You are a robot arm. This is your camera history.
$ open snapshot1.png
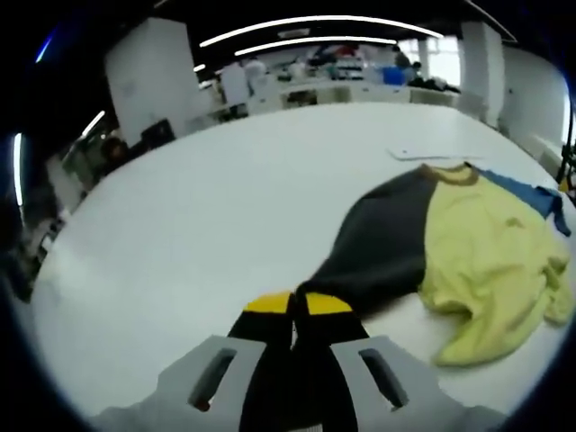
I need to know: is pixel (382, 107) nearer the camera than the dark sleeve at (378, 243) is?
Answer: no
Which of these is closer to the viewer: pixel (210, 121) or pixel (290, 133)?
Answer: pixel (290, 133)
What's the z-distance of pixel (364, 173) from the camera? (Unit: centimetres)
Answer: 28.1
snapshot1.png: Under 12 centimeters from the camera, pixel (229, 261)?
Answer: no
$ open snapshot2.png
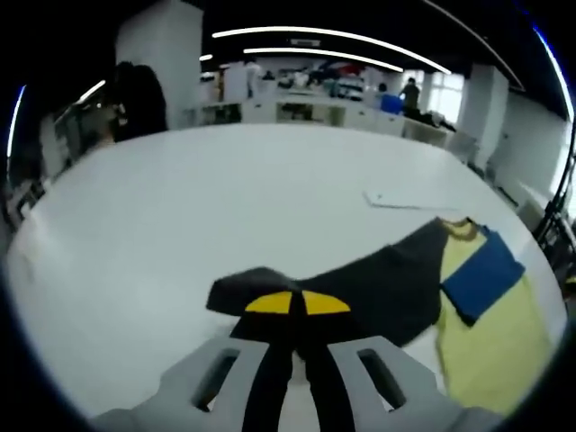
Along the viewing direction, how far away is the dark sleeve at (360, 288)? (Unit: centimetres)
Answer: 19.9
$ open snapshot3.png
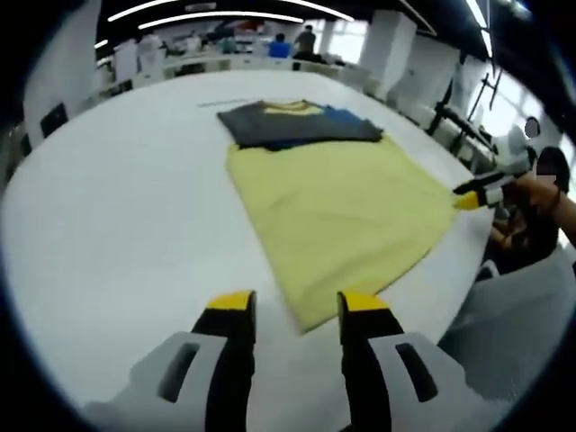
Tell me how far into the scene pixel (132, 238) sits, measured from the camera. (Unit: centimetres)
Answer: 13.4
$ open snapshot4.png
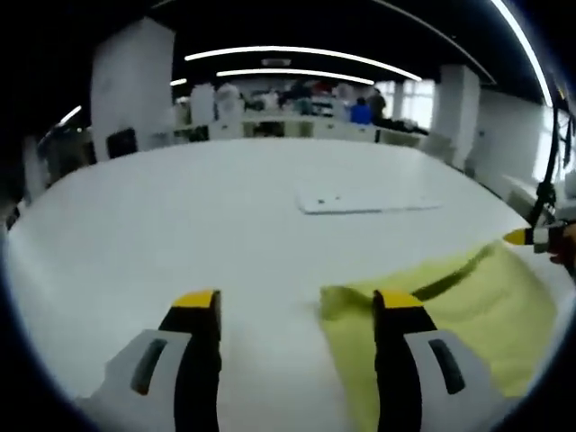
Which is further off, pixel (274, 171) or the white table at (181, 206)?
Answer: pixel (274, 171)
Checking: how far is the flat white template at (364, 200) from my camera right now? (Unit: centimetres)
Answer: 31.2
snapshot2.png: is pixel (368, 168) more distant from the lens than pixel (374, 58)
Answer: no
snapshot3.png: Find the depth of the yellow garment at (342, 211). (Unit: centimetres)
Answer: 20.1
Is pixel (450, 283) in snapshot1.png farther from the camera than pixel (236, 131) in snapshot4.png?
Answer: no
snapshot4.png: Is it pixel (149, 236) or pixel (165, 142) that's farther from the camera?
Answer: pixel (165, 142)
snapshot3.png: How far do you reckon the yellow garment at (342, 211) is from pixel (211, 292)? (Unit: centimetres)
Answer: 14.9
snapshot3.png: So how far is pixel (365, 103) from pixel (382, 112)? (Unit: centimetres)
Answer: 9.5
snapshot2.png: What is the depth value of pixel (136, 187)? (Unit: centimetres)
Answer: 36.3
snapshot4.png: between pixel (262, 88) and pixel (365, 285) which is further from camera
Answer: pixel (262, 88)
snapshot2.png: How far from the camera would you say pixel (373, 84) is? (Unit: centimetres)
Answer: 454.0
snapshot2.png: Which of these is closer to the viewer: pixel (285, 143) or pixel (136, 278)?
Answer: pixel (136, 278)
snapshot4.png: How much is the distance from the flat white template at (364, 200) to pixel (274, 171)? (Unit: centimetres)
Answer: 20.8
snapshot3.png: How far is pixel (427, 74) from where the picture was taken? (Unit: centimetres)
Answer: 261.8
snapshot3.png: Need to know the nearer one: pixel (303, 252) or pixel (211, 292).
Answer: pixel (211, 292)
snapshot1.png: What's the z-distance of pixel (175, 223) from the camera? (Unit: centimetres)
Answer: 26.6
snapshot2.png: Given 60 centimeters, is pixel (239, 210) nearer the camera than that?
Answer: yes
